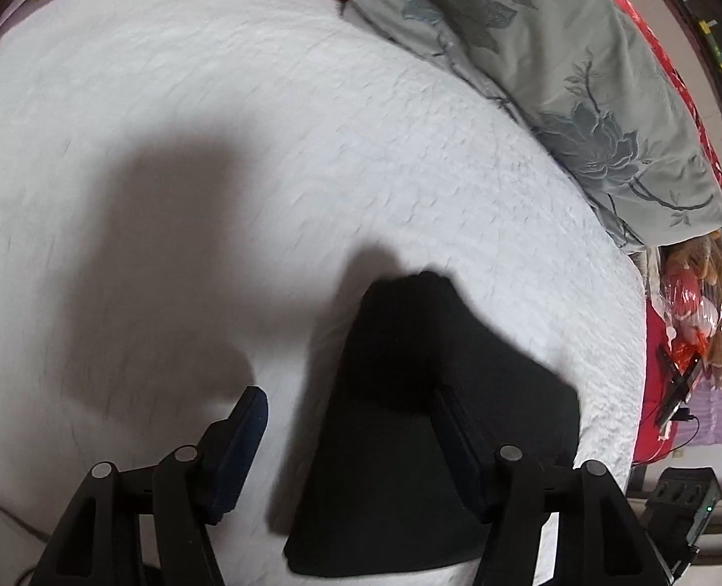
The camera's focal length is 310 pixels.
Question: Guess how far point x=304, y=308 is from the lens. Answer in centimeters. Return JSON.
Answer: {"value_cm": 14.7}

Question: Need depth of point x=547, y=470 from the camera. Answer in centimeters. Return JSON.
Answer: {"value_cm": 6.6}

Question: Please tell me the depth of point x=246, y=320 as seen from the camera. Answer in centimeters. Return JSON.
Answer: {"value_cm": 13.4}

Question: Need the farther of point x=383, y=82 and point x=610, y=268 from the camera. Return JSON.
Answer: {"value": "point x=610, y=268"}

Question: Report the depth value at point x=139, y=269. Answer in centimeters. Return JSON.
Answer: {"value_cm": 11.6}

